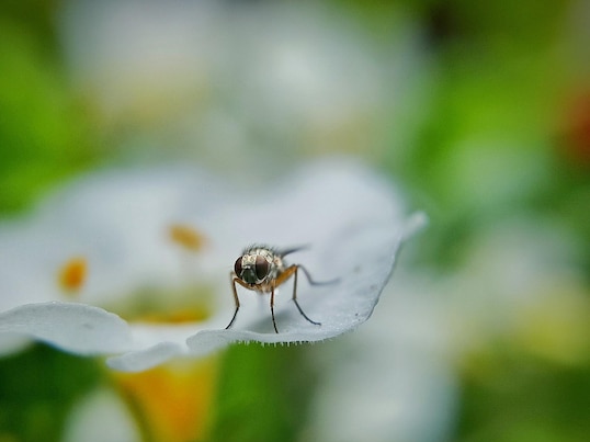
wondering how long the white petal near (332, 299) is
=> 0.013 meters
